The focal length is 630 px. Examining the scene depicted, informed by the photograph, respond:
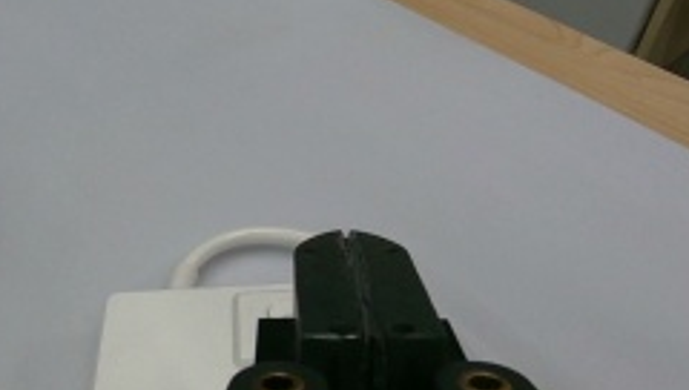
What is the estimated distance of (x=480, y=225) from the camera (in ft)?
0.89

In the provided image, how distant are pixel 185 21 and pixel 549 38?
0.23 meters

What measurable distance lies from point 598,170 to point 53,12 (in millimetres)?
325

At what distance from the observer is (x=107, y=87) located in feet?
1.07

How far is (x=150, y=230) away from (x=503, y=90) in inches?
7.90

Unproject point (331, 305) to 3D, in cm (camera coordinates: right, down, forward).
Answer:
(-0.2, 1.4, 8.1)

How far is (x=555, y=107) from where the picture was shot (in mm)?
336

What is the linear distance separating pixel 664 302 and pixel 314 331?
214mm

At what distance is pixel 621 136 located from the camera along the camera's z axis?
0.32m

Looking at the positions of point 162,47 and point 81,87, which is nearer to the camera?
point 81,87

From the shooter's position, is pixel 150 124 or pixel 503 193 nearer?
pixel 503 193

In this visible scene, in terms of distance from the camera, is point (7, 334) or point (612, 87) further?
point (612, 87)

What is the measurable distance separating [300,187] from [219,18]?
0.523 feet

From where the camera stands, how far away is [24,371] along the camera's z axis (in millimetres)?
203

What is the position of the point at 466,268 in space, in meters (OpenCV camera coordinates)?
(0.048, 0.029, 0.252)

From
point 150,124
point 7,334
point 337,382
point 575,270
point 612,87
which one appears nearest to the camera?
point 337,382

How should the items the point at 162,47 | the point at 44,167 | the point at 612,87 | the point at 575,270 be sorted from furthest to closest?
1. the point at 612,87
2. the point at 162,47
3. the point at 44,167
4. the point at 575,270

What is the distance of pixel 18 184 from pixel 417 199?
0.583 ft

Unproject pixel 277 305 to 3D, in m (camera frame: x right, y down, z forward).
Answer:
(-0.022, 0.036, 0.198)

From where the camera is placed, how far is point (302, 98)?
329 millimetres

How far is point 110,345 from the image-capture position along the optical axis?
7.31 inches

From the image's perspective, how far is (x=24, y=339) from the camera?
211 mm

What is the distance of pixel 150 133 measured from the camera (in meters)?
0.30
